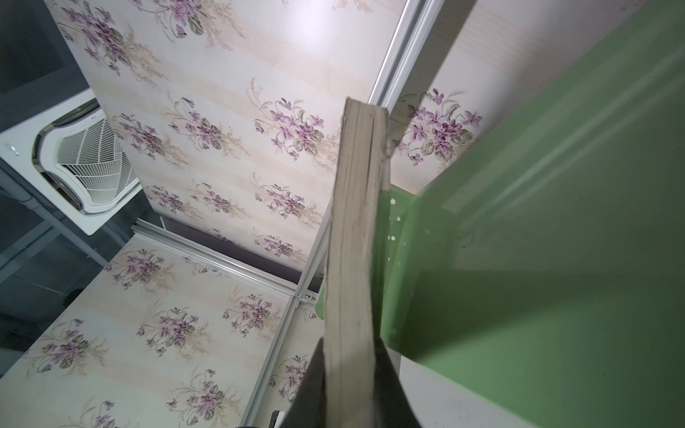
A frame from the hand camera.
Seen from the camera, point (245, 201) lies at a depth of 25.1 inches.
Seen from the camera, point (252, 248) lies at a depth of 32.7 inches.
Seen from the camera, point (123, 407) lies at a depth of 22.9 inches.
